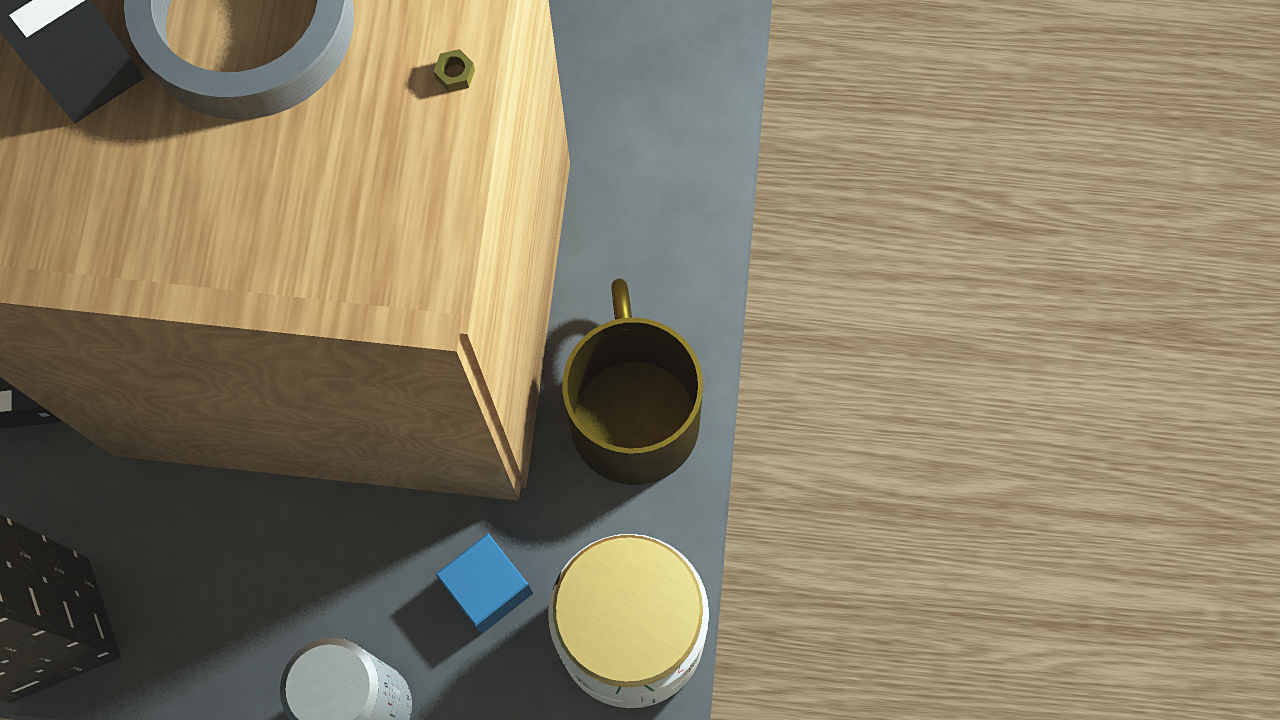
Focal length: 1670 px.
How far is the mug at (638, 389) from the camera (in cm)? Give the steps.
Physical span ≈ 10.0 cm
Endpoints: (592, 468), (673, 330)
Apparent span = √((673 − 592)² + (468 − 330)²) = 160 px
Depth = focal length × physical span / apparent span = 1670 × 10.0 / 160 = 104.4 cm
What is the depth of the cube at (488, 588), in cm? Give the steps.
Physical span ≈ 4.4 cm
Endpoints: (462, 554), (507, 612)
Apparent span = √((507 − 462)² + (612 − 554)²) = 73 px
Depth = focal length × physical span / apparent span = 1670 × 4.4 / 73 = 100.7 cm
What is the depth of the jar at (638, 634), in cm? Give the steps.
Physical span ≈ 10.1 cm
Endpoints: (593, 543), (669, 696)
Apparent span = √((669 − 593)² + (696 − 543)²) = 171 px
Depth = focal length × physical span / apparent span = 1670 × 10.1 / 171 = 98.6 cm
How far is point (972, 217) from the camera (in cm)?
191.7
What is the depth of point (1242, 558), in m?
1.805
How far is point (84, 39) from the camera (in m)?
0.718
